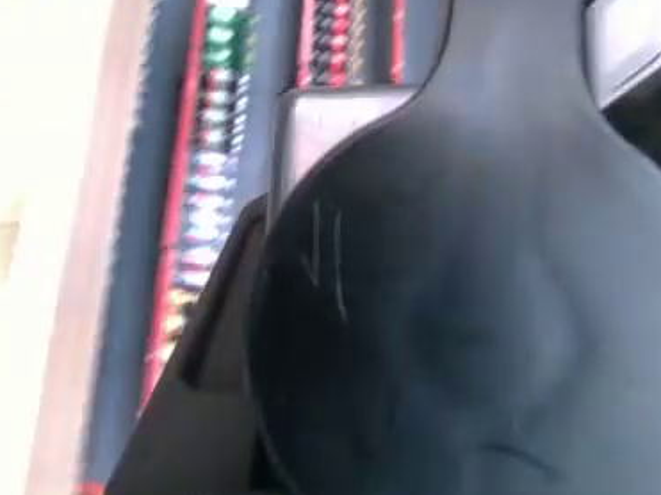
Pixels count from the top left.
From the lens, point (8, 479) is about 34 cm away.
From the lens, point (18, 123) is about 58 cm away.
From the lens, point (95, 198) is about 46 cm away.
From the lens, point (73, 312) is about 42 cm away.
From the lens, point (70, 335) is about 42 cm away.
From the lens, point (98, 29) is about 43 cm away.
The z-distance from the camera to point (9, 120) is 58 cm.
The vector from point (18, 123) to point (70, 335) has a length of 28 cm.
